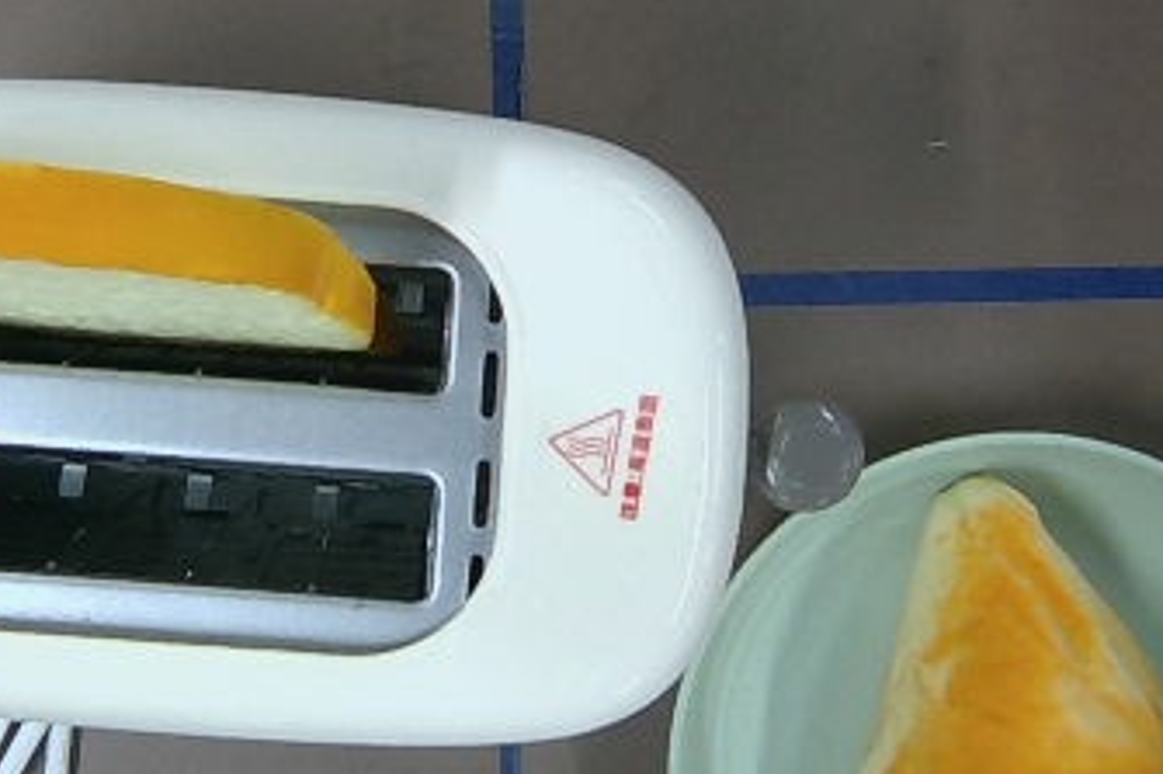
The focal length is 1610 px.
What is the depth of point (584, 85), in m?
0.481
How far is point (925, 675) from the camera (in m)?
0.454
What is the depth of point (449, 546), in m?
0.325
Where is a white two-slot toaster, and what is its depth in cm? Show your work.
Pixel: (456, 532)
Edges: (177, 729), (221, 91)
Apparent size = sqrt((221 - 177)^2 + (729 - 91)^2) = 640 px
Real size ≈ 12.9 cm
Distance = focal length * real size / apparent size = 1610 * 12.9 / 640 = 32.5 cm
